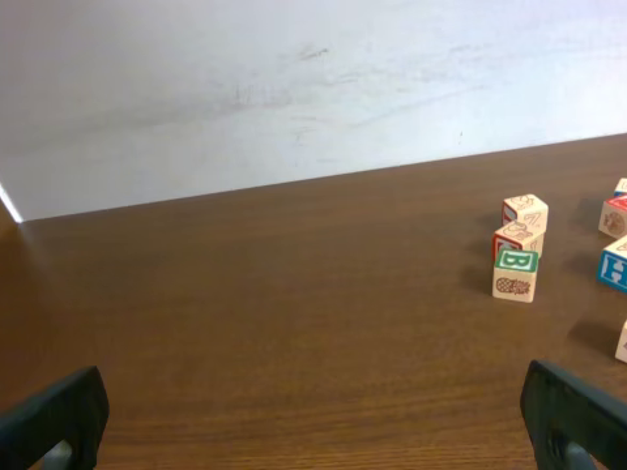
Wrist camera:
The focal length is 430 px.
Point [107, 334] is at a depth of 40 centimeters.
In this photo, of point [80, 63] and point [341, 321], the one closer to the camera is point [341, 321].
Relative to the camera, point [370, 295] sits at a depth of 38 centimeters.
